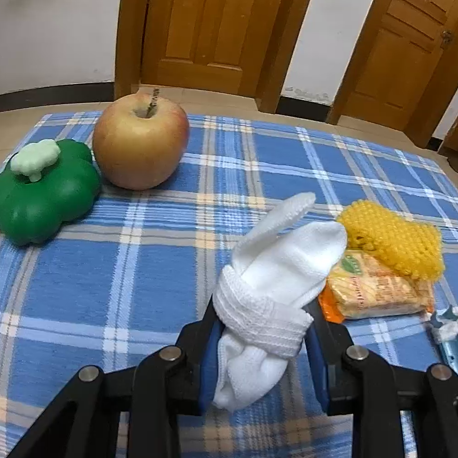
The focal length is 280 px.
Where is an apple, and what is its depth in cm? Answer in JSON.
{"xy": [141, 140], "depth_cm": 15.2}
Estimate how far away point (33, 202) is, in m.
0.124
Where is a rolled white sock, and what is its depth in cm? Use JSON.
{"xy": [280, 273], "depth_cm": 10.3}
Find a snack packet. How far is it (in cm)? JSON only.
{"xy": [376, 290], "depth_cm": 15.0}
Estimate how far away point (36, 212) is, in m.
0.124
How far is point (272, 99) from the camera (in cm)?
158.2
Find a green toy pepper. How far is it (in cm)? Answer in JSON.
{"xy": [41, 196], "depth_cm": 12.9}
